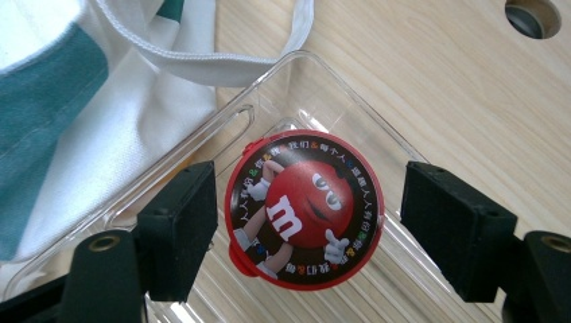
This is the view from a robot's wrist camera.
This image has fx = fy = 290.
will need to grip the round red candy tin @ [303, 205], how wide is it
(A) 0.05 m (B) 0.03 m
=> (A)
